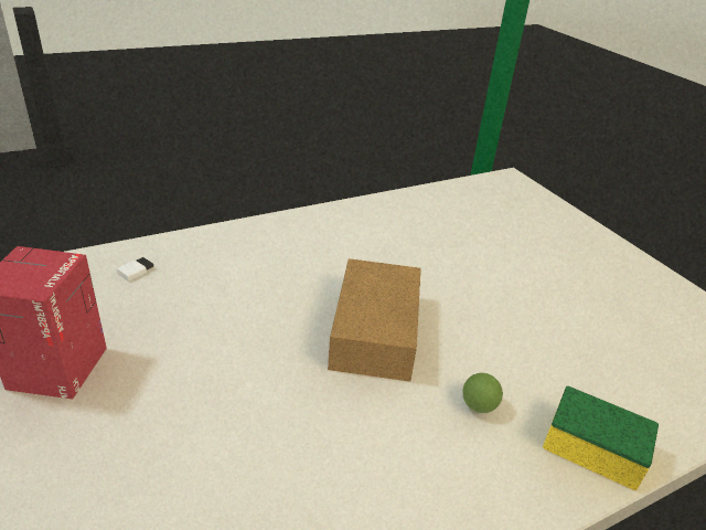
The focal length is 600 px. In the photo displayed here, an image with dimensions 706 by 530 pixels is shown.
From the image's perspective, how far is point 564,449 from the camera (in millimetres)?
561

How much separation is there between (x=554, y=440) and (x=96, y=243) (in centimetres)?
222.5

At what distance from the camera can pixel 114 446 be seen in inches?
21.40

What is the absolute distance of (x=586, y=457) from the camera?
1.813 feet

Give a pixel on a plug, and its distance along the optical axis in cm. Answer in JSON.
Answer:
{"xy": [135, 268], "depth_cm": 74.8}

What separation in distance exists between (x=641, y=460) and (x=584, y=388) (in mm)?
129

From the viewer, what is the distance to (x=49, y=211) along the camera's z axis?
257.7cm

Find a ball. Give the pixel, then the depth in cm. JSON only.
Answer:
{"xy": [482, 392], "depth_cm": 58.4}

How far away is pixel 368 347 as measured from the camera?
61.5 cm

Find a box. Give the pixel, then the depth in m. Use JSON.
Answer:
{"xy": [376, 320], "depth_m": 0.639}

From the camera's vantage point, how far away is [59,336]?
0.54m

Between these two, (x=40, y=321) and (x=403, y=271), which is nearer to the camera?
(x=40, y=321)

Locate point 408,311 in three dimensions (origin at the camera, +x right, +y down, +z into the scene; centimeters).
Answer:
(6.1, 5.1, 65.5)

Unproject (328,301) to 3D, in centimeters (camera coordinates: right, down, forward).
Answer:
(-3.1, 4.6, 73.8)

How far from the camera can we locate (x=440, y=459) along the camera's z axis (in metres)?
0.56

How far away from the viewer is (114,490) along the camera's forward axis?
0.51 metres

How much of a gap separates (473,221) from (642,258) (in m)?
0.25

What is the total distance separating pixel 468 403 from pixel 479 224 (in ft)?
1.28

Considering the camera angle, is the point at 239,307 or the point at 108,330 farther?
the point at 239,307
